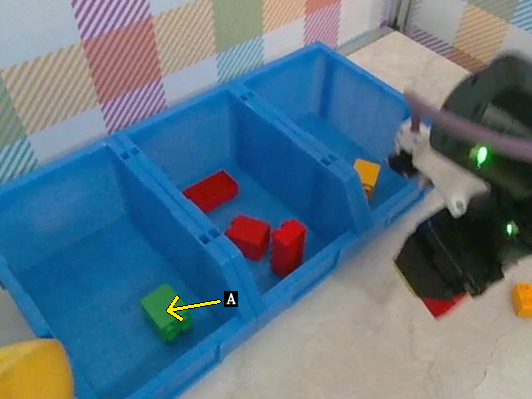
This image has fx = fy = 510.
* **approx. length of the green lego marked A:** 2.0 inches.
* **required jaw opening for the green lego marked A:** 1.4 inches.
